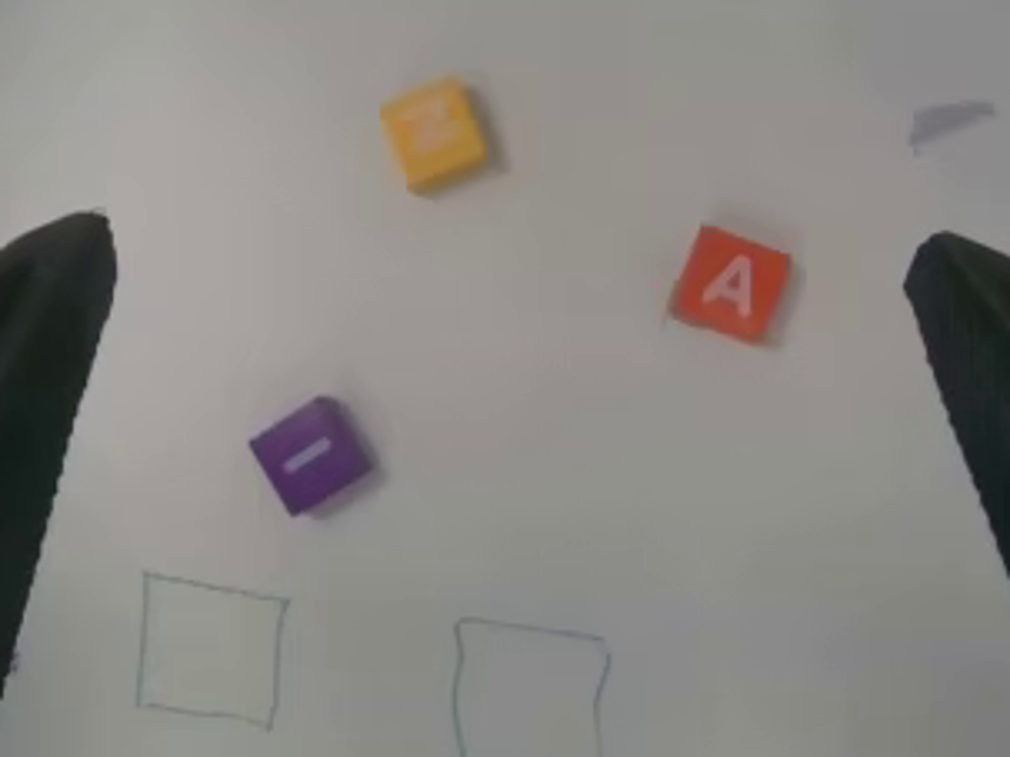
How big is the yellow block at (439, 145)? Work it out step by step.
Physical size ≈ 3.2 cm
Edge pixels: (419, 92), (453, 179)
Size in pixels = √((453 - 419)² + (179 - 92)²) = 93 px
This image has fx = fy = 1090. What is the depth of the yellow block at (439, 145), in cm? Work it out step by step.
Distance = focal length × physical size / size in pixels = 1090 × 3.2 / 93 = 37.5 cm
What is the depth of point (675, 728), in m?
0.347
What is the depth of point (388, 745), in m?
0.360
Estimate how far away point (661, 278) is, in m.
0.362
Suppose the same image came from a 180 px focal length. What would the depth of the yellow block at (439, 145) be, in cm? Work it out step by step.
Distance = focal length × physical size / size in pixels = 180 × 3.2 / 93 = 6.2 cm
